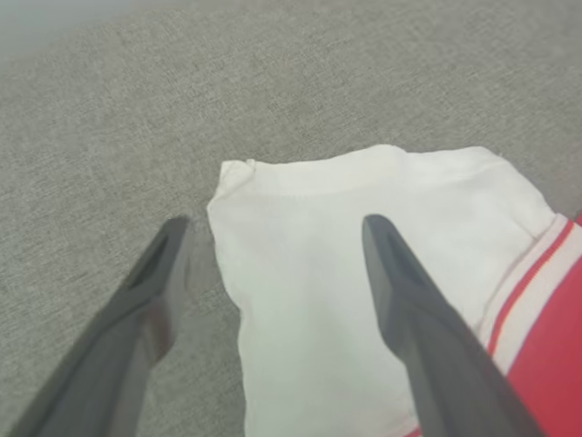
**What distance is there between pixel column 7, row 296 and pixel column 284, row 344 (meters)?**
0.117 m

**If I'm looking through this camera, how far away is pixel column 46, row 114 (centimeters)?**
21.7 cm

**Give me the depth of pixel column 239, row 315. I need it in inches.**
6.9 in

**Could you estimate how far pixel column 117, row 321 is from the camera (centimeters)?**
7.7 cm

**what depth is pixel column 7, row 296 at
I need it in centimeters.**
17.8 cm

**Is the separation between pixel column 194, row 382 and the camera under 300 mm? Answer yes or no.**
Yes

